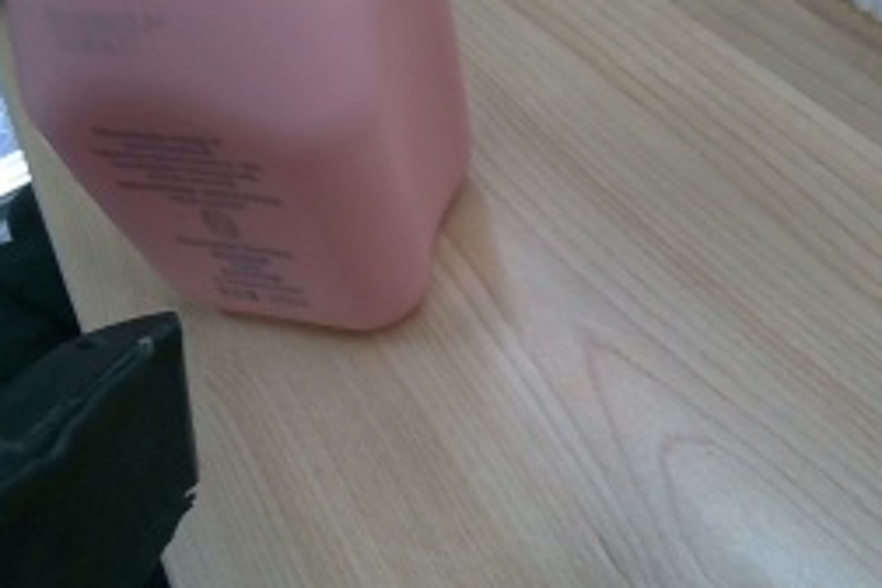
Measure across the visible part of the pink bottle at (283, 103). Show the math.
Physical size ≈ 8.7 cm
Edge pixels: (26, 103), (463, 103)
Size in the image = 463 − 26 = 437 px
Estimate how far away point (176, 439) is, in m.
0.083
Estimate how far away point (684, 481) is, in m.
0.151
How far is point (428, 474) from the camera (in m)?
0.159
